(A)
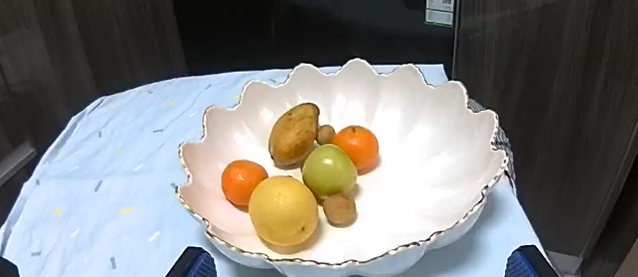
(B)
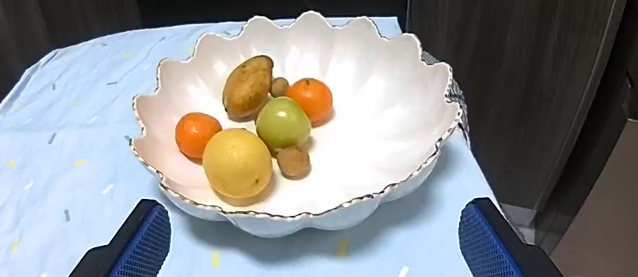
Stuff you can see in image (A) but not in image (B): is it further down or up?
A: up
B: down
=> A
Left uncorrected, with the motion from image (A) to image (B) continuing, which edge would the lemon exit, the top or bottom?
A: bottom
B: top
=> B
